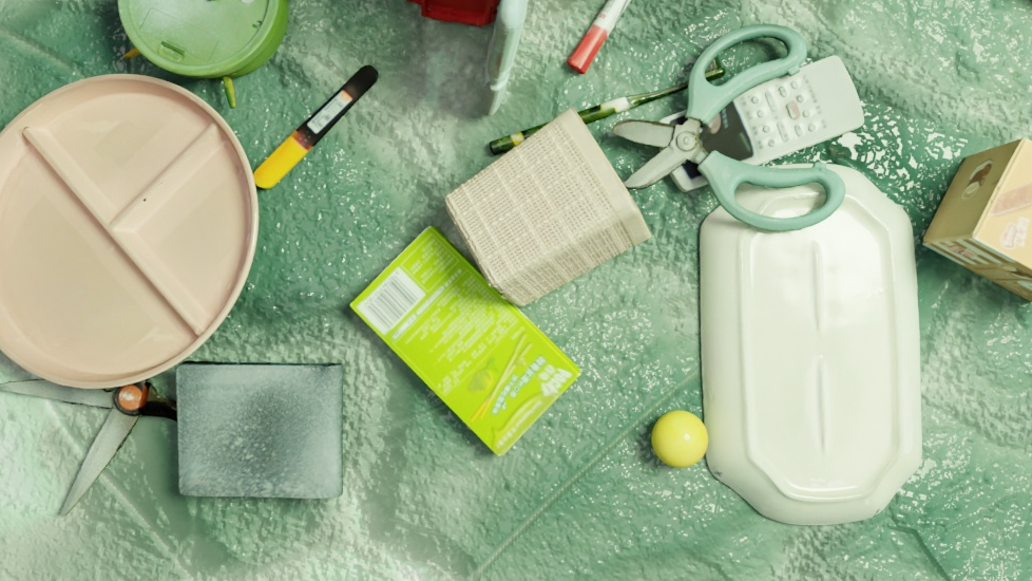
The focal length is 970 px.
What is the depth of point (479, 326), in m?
0.696
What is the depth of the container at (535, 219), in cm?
67.7
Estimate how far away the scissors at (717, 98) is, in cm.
69.7
